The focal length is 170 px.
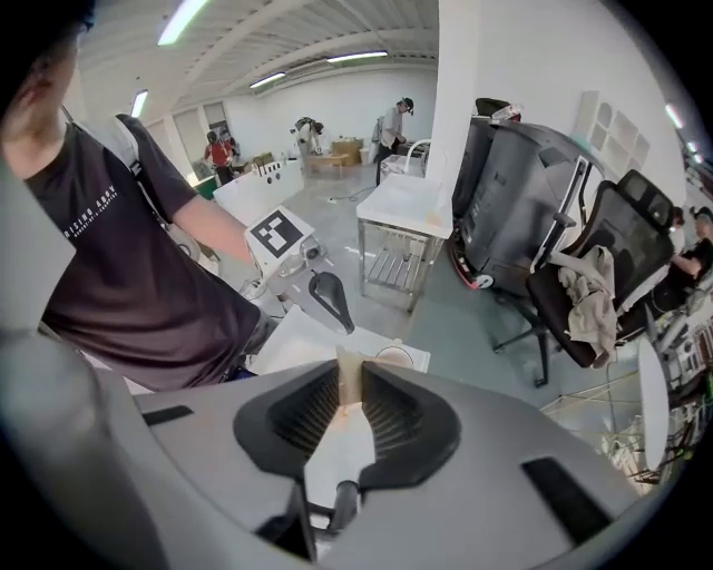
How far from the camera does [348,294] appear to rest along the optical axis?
1469 millimetres

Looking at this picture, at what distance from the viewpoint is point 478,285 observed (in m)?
1.013

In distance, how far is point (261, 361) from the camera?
15.25 inches

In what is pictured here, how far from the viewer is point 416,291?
110.4 centimetres

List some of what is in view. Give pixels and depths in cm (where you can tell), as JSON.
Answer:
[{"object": "pack", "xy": [349, 383], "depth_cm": 10.6}, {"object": "cup", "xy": [391, 357]}]

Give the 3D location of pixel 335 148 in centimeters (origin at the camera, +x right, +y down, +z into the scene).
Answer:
(-45.6, -344.2, 374.4)

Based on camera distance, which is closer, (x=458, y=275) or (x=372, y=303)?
(x=458, y=275)

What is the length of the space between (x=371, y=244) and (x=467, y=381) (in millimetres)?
1556

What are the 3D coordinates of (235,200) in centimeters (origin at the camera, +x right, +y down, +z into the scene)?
(-175.7, -118.3, 208.3)

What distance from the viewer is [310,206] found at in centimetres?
254.8

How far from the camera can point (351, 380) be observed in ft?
0.351

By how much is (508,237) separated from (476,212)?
30.7cm

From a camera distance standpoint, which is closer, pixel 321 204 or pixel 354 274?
pixel 354 274

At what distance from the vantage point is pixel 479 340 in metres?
0.830

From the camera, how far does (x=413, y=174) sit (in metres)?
1.285

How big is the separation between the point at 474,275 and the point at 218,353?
1.355 meters

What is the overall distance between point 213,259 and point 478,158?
291.2 centimetres

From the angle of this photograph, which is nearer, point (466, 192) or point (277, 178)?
point (466, 192)
